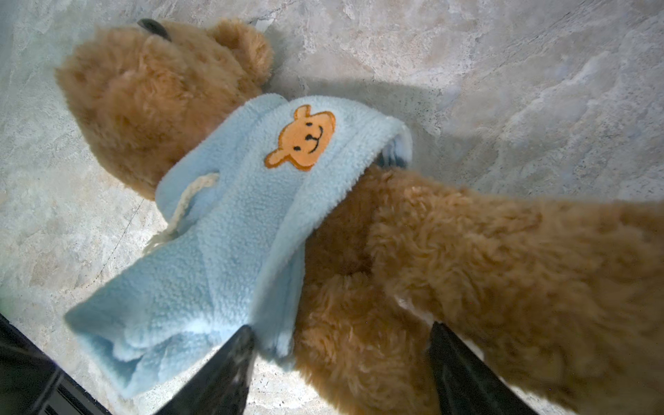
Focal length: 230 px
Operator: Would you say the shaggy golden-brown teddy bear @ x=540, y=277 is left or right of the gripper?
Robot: Right.
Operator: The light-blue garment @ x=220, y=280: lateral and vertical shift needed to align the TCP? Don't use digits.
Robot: Forty-nine millimetres left, eighteen millimetres up.
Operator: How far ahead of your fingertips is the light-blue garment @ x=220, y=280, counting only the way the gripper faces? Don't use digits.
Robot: Eleven millimetres.
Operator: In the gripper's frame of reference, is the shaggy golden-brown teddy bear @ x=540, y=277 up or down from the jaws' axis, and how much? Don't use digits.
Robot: Thirty-seven millimetres up.
